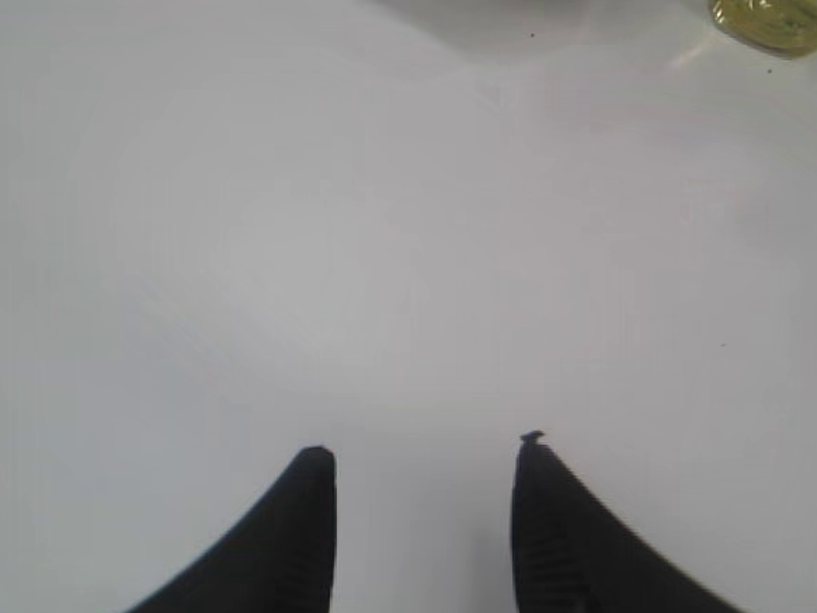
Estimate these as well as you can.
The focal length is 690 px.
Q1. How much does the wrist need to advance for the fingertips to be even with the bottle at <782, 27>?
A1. 24.9 cm

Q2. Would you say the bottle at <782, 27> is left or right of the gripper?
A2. right

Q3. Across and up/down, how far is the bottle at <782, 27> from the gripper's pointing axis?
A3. 16.8 cm to the right and 8.1 cm up

